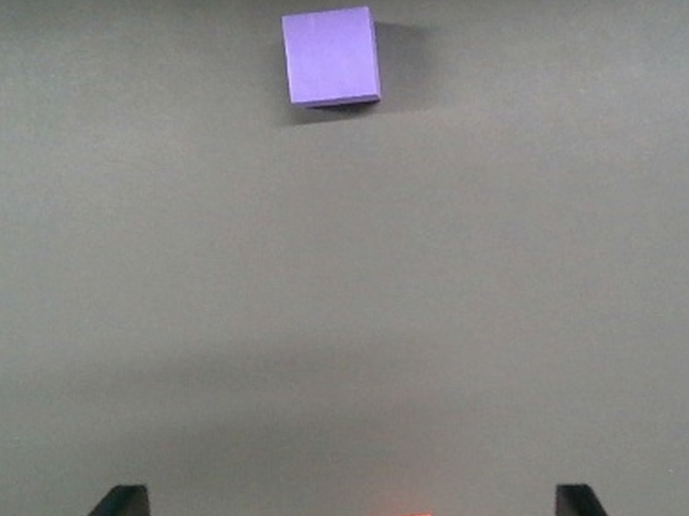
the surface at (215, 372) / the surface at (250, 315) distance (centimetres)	6
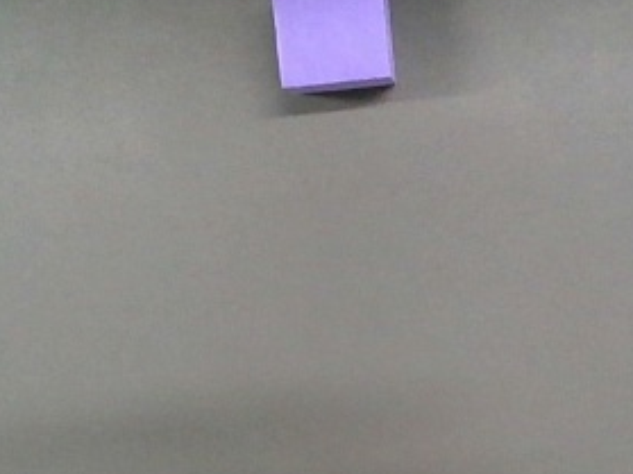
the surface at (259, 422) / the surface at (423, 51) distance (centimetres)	26
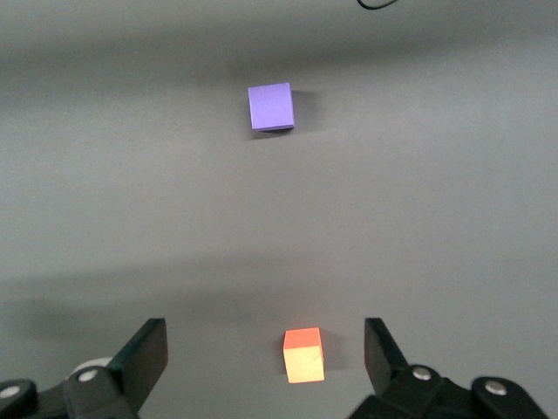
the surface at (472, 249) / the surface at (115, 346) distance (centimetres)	68
